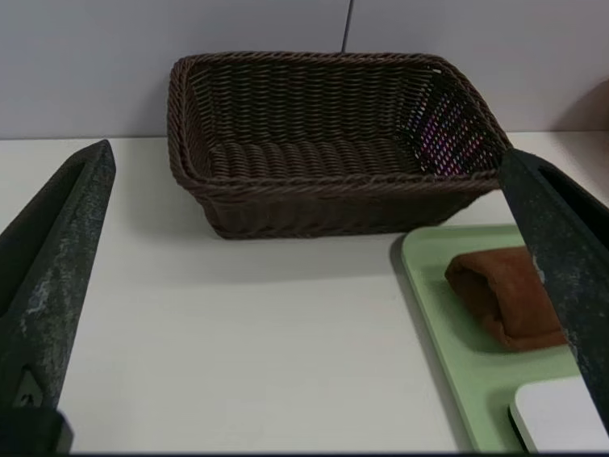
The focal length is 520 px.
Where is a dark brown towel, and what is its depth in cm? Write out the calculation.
Position in the image: (494, 276)
Opposite edges: (481, 251), (525, 350)
Size in pixels = sqrt((525 - 481)^2 + (350 - 251)^2) = 108 px
Physical size ≈ 8.0 cm
Distance from the camera = focal length * physical size / size in pixels = 520 * 8.0 / 108 = 38.5 cm
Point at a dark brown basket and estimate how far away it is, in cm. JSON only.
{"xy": [332, 143], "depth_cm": 58.2}
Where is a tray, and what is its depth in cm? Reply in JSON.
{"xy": [486, 369], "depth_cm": 39.8}
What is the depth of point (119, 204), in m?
0.51
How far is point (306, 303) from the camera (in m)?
0.44
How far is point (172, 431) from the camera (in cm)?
35.3
